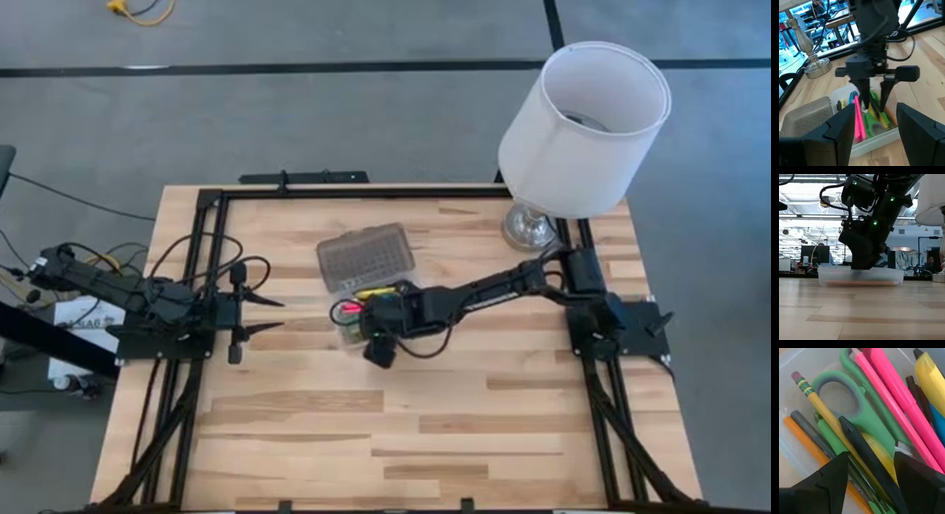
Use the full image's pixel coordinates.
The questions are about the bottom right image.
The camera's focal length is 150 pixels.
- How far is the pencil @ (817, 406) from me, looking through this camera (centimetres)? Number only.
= 10.9
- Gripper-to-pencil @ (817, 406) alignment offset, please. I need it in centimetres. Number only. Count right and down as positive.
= (-3.9, -3.5)
